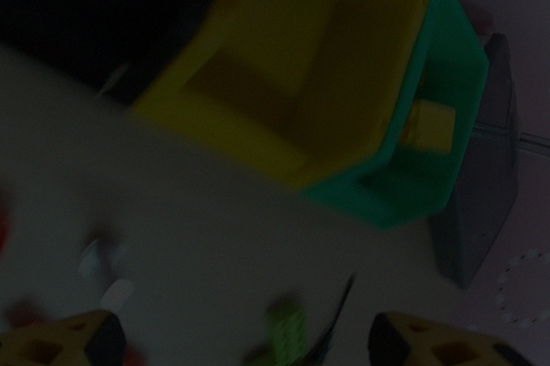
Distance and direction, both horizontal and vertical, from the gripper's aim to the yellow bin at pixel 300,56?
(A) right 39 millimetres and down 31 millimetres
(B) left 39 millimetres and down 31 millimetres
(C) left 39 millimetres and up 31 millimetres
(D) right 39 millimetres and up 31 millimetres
D
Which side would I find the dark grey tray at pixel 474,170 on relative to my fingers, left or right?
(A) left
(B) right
B
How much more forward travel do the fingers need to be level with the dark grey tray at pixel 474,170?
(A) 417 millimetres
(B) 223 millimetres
B
